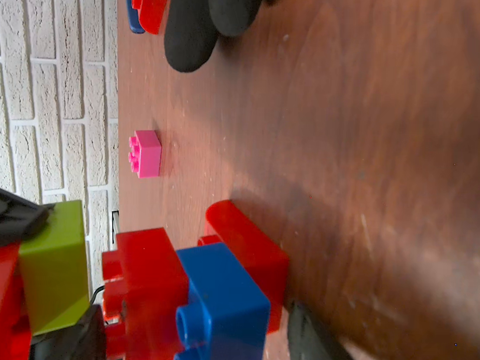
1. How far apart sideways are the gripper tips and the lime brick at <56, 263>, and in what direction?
49 mm left
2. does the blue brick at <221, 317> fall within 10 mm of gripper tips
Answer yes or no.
no
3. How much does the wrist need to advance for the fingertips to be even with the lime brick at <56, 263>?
9 mm
